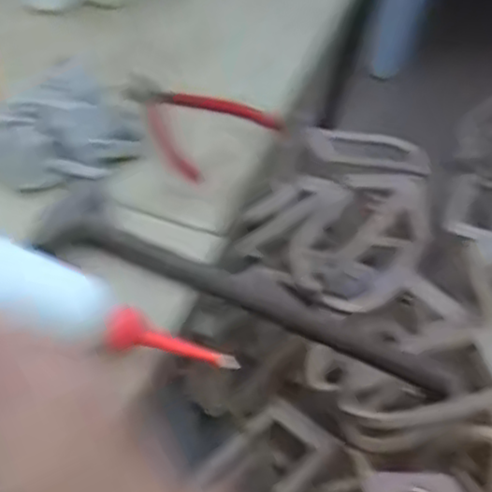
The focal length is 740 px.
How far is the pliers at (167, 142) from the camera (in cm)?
66.9
